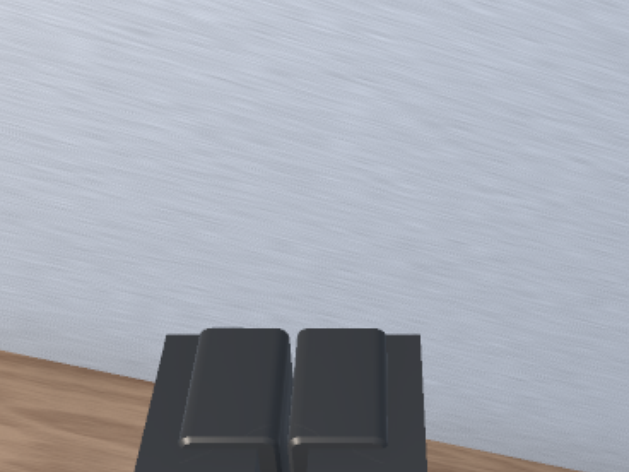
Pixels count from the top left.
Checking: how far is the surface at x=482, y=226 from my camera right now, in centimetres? 32.1 cm
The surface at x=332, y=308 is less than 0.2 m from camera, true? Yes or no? No
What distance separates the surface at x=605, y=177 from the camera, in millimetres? 304 mm
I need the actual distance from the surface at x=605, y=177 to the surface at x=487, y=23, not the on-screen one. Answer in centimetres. 7.2 cm
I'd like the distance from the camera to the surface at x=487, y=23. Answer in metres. 0.271 m
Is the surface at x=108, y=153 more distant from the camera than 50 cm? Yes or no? No
